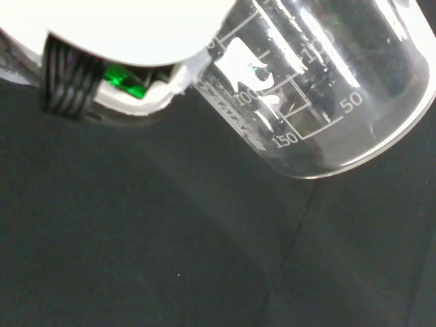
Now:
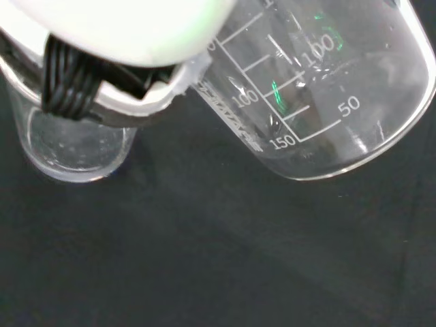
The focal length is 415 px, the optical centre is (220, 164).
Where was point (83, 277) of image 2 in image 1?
[8, 199]
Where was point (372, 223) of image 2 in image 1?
[289, 189]
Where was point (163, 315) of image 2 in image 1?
[90, 250]
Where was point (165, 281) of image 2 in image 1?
[97, 216]
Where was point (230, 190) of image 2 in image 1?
[177, 134]
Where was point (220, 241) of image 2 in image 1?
[157, 184]
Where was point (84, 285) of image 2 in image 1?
[8, 207]
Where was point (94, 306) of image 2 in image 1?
[17, 232]
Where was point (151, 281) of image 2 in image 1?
[82, 214]
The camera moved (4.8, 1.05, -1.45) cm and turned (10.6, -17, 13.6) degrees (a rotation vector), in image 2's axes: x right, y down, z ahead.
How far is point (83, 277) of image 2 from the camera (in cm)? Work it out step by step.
Match in image 1: (8, 199)
Lens distortion: small
Corrected for the turn = (8, 199) rotated by (-10.6, 17, -13.6) degrees = (162, 304)
Disparity in x = 162 - 83 = 79 px
Pixels from centre = 162 - 220 = -58 px
Depth = (focal length * move right - pixels from centre * move ahead) / disparity = (415 * 4.8 - (-58) * (-1.45)) / 79 = (1992 - 84.1) / 79 = 1907.9 / 79 = 24.2 cm
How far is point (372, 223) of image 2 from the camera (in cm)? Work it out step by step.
Match in image 1: (289, 189)
Lens distortion: small
Corrected for the turn = (289, 189) rotated by (-10.6, 17, -13.6) degrees = (444, 239)
Disparity in x = 444 - 372 = 72 px
Pixels from centre = 444 - 220 = 224 px
Depth = (focal length * move right - pixels from centre * move ahead) / disparity = (415 * 4.8 - 224 * (-1.45)) / 72 = (1992 - (-324.8)) / 72 = 2316.8 / 72 = 32.2 cm
